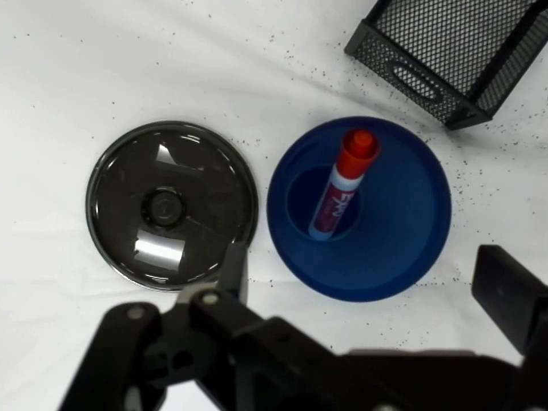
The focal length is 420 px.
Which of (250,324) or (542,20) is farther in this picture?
(542,20)

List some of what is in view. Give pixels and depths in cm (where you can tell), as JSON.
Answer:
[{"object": "dark glass lid", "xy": [172, 166]}, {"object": "marker", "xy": [343, 185], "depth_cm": 21.7}]

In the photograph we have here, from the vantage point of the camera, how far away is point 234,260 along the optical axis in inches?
5.51

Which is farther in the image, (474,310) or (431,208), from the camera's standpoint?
(474,310)

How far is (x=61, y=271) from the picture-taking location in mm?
307

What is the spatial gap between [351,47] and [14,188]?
0.843 ft

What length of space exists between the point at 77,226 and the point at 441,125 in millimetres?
273

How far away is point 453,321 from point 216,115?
0.232 metres

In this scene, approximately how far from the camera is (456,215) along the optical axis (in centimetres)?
30.5

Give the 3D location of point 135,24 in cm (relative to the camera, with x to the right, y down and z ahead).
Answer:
(-9.7, -12.6, 29.6)

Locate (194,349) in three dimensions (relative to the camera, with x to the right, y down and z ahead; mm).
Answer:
(-22, 39, 114)

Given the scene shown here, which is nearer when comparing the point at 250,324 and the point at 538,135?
the point at 250,324

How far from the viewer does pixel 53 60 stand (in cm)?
29.7

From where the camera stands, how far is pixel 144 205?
298mm

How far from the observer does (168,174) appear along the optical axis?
29.7 centimetres

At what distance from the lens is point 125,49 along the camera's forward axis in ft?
0.974

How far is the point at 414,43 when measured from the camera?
0.984ft

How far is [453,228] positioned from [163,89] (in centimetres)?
23.2
